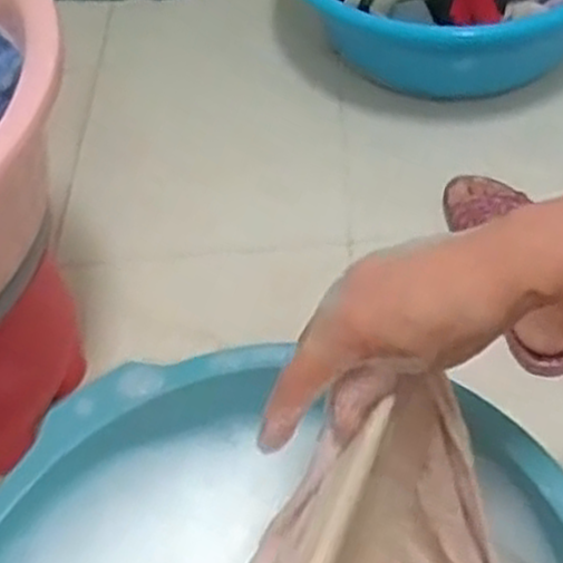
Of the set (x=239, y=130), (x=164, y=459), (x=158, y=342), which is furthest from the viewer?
(x=239, y=130)

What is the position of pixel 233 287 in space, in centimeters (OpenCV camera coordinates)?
(-4.8, 0.4, 88.4)

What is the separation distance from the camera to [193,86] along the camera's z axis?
1030 millimetres

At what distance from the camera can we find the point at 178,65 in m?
1.058

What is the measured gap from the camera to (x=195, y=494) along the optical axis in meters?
0.599

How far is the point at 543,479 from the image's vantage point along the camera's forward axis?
0.505 meters

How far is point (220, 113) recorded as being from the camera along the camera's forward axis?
0.998 metres

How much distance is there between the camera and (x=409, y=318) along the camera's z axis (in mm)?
394

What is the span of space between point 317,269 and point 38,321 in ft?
0.900

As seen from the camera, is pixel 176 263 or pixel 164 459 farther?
pixel 176 263

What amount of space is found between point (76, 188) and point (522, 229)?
0.672m

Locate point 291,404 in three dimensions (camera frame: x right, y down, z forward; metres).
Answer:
(0.006, 0.058, 0.424)

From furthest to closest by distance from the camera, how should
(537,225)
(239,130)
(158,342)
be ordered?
(239,130)
(158,342)
(537,225)

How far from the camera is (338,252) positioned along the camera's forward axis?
0.874 m

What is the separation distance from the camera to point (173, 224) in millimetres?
909

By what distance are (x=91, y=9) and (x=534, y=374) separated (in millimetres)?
711

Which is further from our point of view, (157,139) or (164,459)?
(157,139)

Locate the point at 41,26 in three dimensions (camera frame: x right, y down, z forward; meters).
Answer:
(-0.152, -0.162, 0.542)

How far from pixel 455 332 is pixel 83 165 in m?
0.671

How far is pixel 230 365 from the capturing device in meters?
0.581

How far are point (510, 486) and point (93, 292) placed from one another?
50.2 centimetres

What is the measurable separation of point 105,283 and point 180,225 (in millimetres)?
94

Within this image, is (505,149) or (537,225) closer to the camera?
(537,225)
